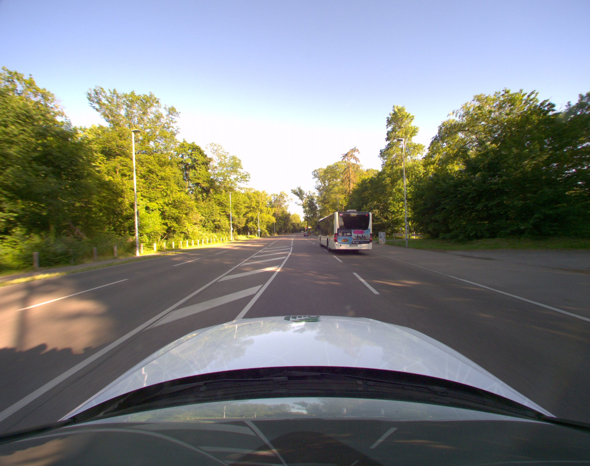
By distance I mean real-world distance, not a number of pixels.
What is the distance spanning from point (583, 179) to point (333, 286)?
21.9 m

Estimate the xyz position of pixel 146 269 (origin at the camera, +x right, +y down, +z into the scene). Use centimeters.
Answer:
(-644, 158, 935)

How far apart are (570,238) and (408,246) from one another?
9489 millimetres

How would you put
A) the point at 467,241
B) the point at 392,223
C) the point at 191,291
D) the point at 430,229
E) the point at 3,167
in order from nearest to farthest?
1. the point at 191,291
2. the point at 3,167
3. the point at 467,241
4. the point at 430,229
5. the point at 392,223

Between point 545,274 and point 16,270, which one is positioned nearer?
point 545,274

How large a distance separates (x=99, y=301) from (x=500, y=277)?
1108cm

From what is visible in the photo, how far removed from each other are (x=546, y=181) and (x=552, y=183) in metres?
2.48

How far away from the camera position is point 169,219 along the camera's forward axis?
2732cm

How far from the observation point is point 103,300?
503 centimetres

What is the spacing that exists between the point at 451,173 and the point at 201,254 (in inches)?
915

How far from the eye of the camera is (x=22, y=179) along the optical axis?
35.0 feet

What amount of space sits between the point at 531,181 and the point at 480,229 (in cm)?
475

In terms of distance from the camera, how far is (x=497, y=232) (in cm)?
1796

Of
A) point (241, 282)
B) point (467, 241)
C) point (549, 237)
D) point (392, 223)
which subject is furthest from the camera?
point (392, 223)

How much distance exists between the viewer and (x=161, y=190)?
2770cm

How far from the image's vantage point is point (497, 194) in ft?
58.5

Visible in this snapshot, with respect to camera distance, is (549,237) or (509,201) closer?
(549,237)

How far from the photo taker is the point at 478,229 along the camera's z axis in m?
18.6

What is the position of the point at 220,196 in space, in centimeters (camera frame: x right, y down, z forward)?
(-1638, -734, 4606)

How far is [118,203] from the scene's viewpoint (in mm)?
21769

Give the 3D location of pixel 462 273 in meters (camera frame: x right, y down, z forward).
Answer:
(5.63, 1.44, 7.61)

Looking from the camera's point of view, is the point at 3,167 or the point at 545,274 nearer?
the point at 545,274

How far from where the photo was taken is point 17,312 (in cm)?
430
